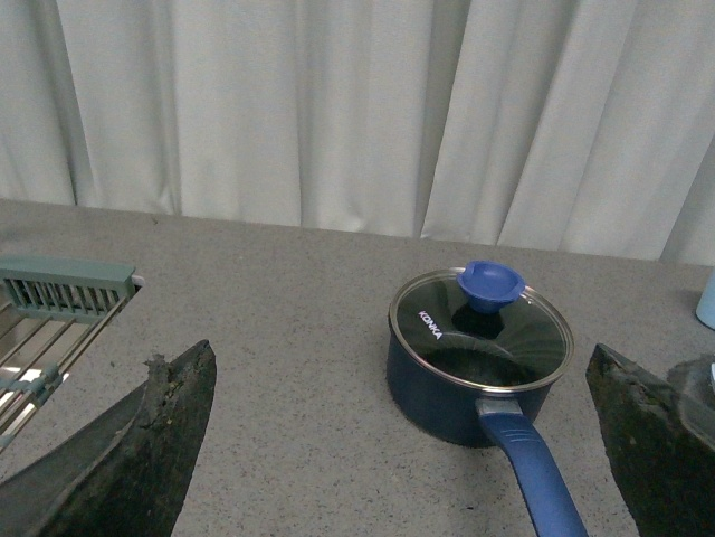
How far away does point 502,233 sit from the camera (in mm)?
709

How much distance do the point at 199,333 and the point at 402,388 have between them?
0.807ft

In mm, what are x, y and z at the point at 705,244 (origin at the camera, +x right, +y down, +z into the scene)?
(555, -49, 703)

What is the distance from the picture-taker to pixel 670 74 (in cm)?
56.7

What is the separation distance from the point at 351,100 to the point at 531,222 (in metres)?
0.329

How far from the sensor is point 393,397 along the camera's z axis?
435 millimetres

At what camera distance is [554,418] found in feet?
1.434

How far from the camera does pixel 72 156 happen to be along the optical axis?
728 millimetres

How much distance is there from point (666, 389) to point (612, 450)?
18mm

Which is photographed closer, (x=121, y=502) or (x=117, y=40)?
(x=121, y=502)

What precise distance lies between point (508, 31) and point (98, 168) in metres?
0.634

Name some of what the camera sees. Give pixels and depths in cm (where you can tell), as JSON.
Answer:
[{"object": "pot", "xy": [475, 369]}, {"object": "green bar", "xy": [63, 292], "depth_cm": 61.0}]

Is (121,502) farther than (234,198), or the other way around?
(234,198)

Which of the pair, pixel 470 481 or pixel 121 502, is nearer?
pixel 121 502

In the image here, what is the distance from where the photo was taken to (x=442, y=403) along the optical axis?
37.5cm

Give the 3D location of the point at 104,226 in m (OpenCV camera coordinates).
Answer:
(-0.402, -0.078, 0.705)

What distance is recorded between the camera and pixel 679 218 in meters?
0.688

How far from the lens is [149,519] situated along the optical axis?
2.91 inches
